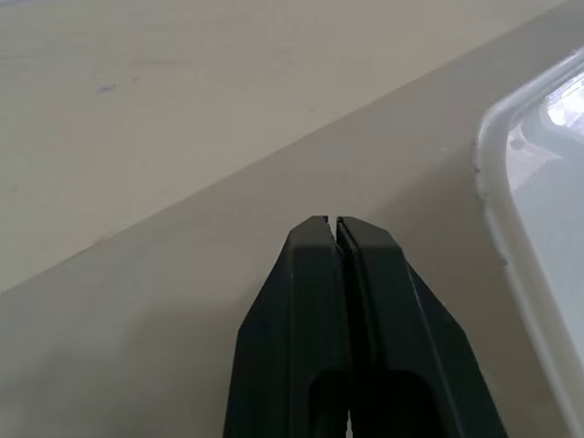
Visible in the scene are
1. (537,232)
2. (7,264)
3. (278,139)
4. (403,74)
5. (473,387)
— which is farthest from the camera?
(403,74)

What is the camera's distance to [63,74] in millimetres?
319

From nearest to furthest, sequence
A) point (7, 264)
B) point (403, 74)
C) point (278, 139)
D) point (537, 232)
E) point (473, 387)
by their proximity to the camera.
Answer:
point (473, 387), point (537, 232), point (7, 264), point (278, 139), point (403, 74)

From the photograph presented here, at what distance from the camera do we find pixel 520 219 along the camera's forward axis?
0.086 m

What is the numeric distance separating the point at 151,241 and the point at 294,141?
98mm

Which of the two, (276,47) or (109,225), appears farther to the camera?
(276,47)

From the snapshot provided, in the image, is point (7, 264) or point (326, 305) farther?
point (7, 264)

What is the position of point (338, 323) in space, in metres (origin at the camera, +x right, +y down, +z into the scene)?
(0.006, 0.014, 0.065)

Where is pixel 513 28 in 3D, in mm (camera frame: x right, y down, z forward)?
(193, -167, 397)

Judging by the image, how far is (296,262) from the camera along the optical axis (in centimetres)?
7.5

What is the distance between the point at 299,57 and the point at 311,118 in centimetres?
9.5

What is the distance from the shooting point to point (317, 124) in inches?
10.34

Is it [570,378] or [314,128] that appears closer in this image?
[570,378]

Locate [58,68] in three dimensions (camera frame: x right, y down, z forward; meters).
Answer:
(-0.165, -0.107, 0.326)

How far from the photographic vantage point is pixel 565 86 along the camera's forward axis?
0.114 meters

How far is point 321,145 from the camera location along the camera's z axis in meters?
0.243

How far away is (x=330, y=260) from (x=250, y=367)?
21mm

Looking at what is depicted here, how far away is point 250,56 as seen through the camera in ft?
1.117

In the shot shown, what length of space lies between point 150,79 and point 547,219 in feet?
0.918

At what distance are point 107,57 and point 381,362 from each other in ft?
1.135

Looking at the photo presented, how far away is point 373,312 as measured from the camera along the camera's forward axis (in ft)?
0.212

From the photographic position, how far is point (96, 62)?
1.099ft

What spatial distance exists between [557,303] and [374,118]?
0.189 metres
